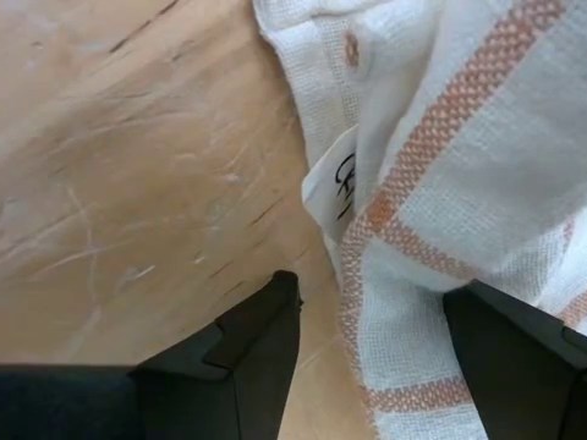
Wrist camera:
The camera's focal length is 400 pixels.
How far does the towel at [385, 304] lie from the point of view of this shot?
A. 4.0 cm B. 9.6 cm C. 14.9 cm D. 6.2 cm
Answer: B.
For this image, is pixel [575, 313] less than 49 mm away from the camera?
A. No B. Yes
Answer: A.
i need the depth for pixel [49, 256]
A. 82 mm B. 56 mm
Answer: A.
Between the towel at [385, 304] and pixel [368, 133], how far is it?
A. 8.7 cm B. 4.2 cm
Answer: B.
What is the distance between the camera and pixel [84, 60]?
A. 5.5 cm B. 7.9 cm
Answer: B.
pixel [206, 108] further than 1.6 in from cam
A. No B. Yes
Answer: B.
